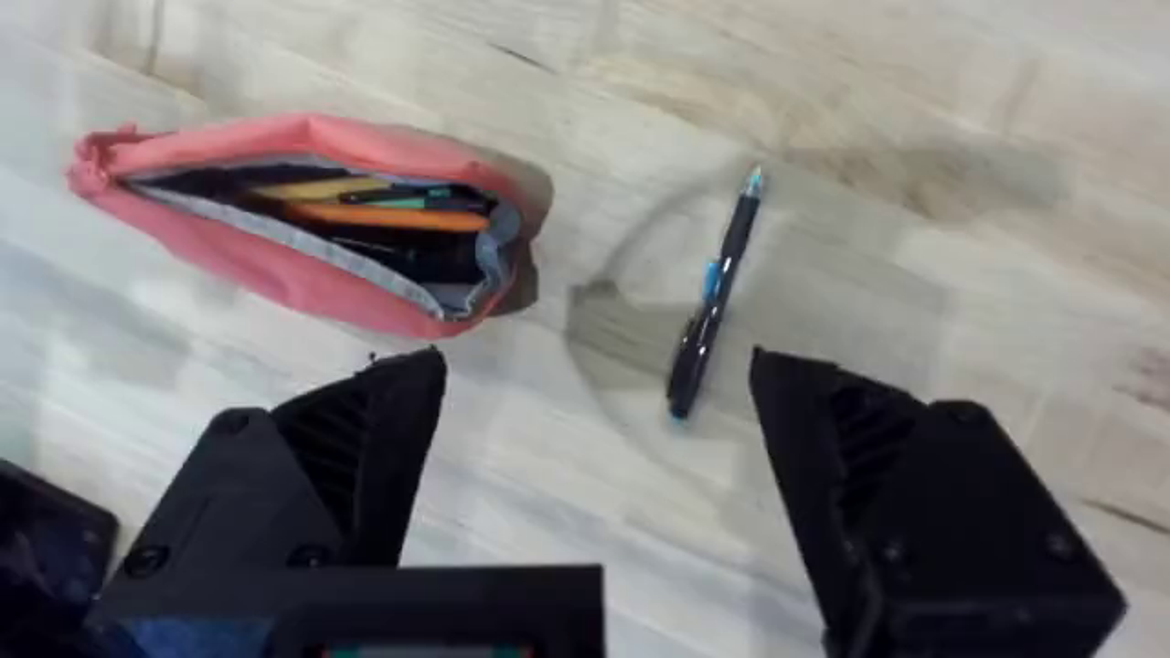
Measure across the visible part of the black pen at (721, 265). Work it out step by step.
Actual size ≈ 14.1 cm
Opposite edges: (672, 416), (754, 169)
Size in the image = √((754 - 672)² + (416 - 169)²) = 260 px
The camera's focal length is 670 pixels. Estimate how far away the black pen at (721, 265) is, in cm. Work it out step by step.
Depth = focal length × actual size / size in the image = 670 × 14.1 / 260 = 36.3 cm
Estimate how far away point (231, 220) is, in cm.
31.1
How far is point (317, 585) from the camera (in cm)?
9.8
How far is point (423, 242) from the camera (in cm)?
34.8
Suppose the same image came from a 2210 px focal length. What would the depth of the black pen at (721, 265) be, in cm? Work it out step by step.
Depth = focal length × actual size / size in the image = 2210 × 14.1 / 260 = 119.8 cm
